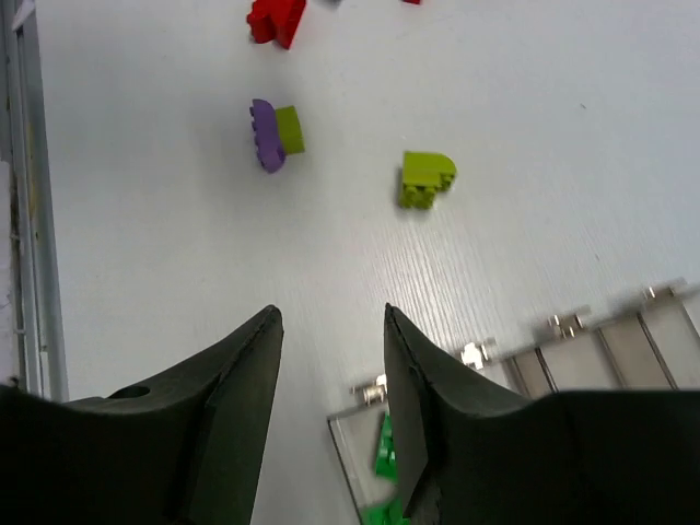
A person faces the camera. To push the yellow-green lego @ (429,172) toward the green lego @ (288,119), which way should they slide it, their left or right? right
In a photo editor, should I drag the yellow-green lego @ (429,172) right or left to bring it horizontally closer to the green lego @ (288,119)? left
